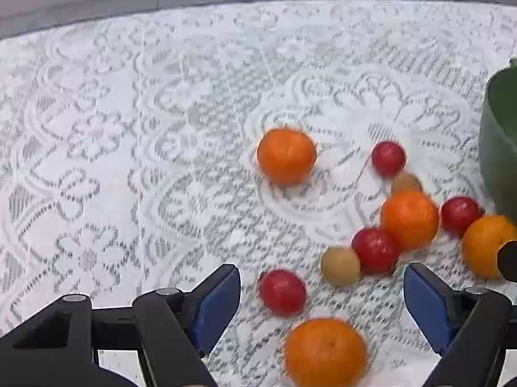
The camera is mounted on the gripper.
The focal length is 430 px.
Of the two, the red fruit near (282,290) and the orange near (326,353), which one is farther back?
The red fruit.

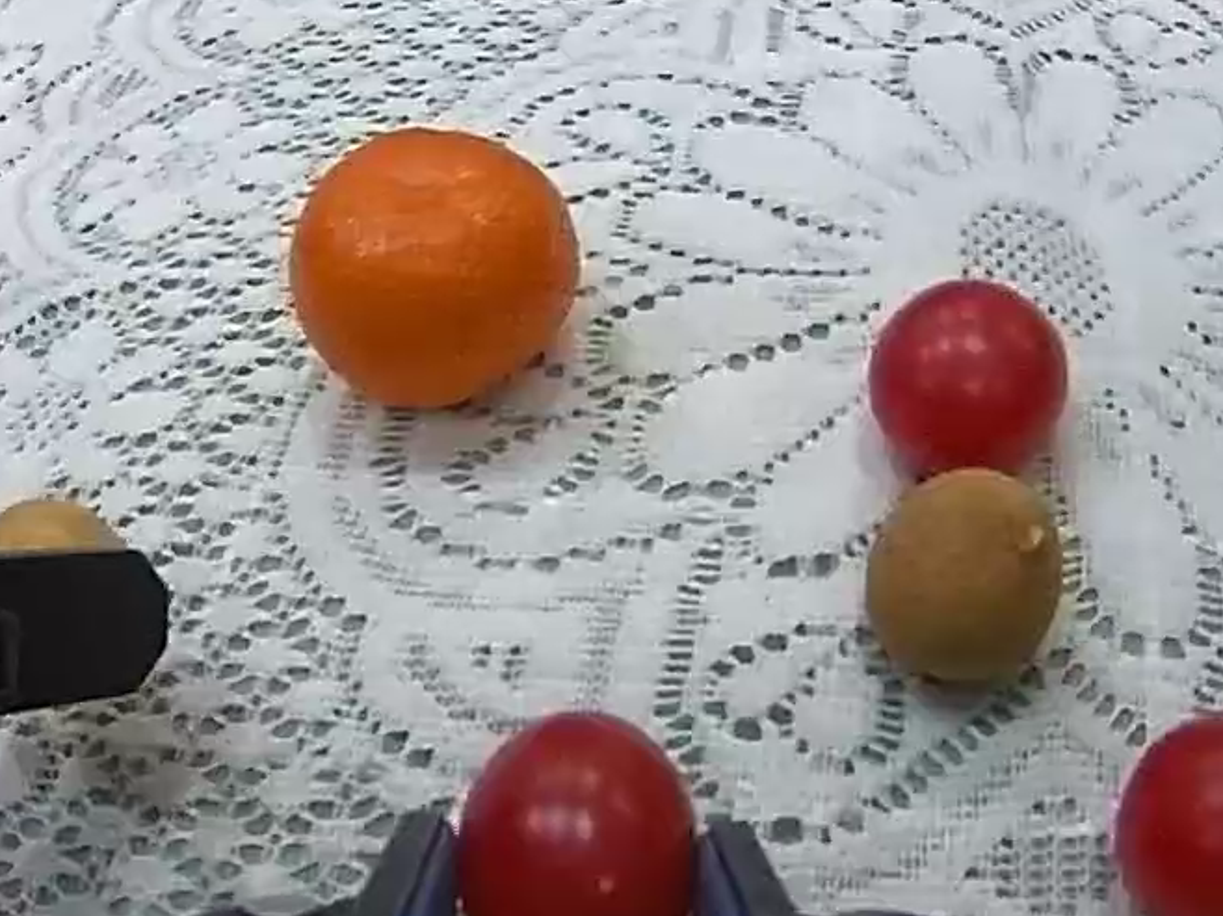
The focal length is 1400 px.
Of the two, the red tomato near (578,842) and the orange near (435,266), which one is farther back?
The orange.

